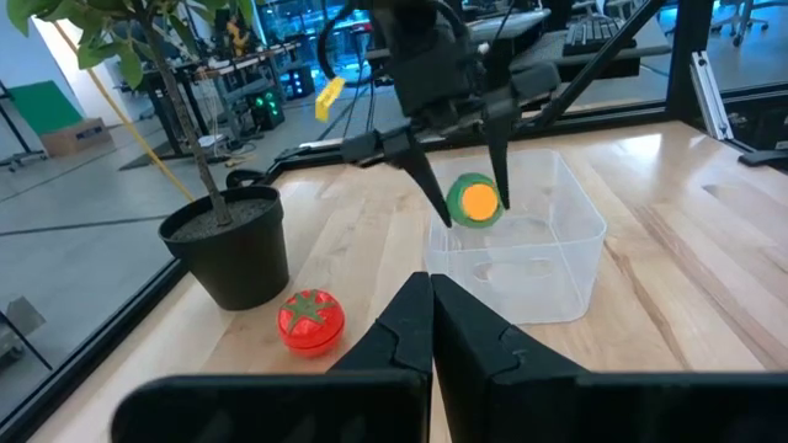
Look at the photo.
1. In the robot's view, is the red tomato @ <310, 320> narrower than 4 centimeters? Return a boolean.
False
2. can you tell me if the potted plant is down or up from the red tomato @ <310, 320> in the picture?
Up.
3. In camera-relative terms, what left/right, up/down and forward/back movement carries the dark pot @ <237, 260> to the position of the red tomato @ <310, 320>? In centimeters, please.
Right 8.1 centimeters, down 4.4 centimeters and back 5.4 centimeters.
